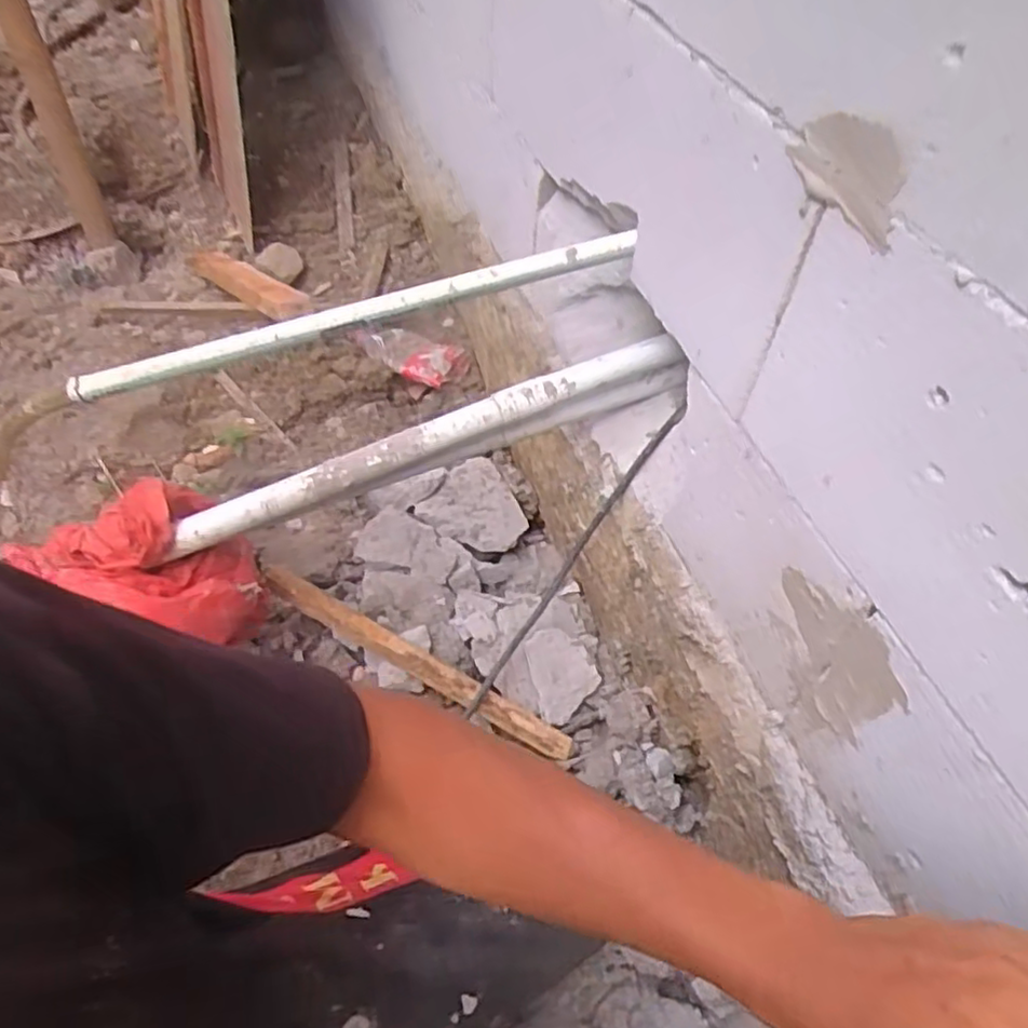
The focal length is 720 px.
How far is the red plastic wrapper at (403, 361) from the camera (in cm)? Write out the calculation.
Opposite edges: (355, 335), (458, 368)
True size: about 18.7 cm
Size in pixels = sqrt((458 - 355)^2 + (368 - 335)^2) = 108 px
Distance = focal length * true size / size in pixels = 720 * 18.7 / 108 = 124.7 cm
